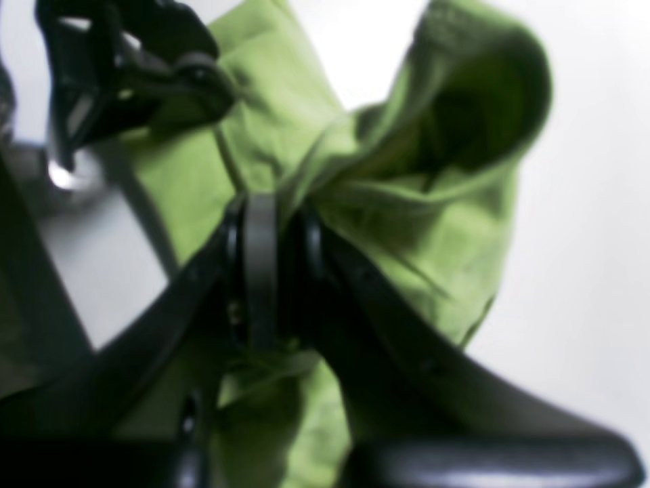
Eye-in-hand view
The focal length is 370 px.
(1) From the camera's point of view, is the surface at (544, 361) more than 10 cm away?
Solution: yes
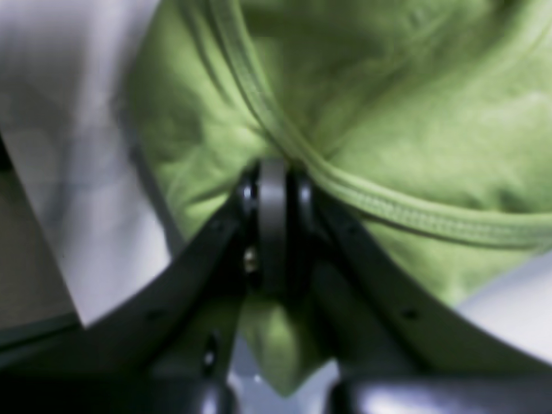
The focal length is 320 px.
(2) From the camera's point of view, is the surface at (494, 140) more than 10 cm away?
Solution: yes
